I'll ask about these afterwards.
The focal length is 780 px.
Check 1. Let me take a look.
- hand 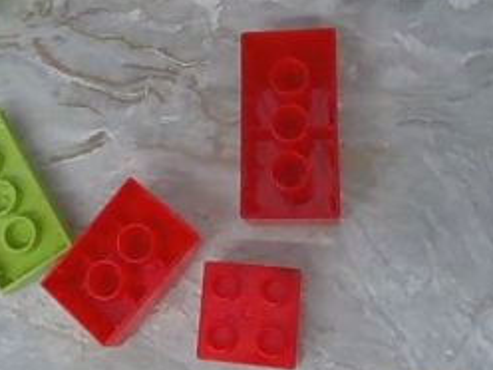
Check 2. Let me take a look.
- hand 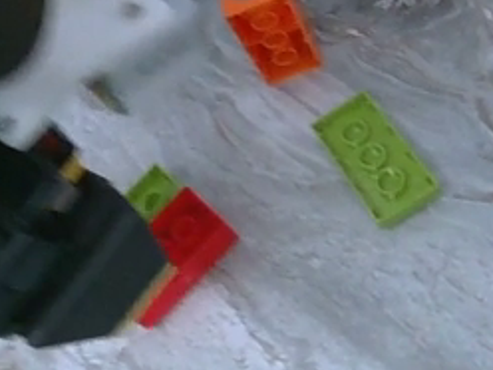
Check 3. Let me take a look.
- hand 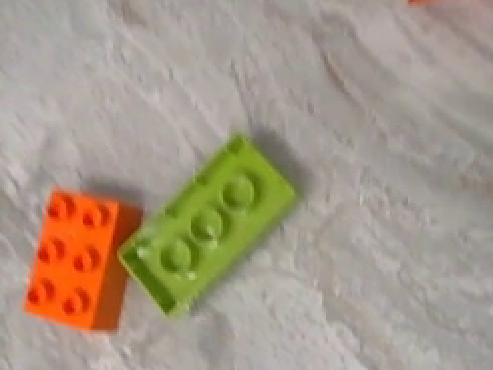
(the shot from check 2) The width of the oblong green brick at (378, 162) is 3.2 cm.
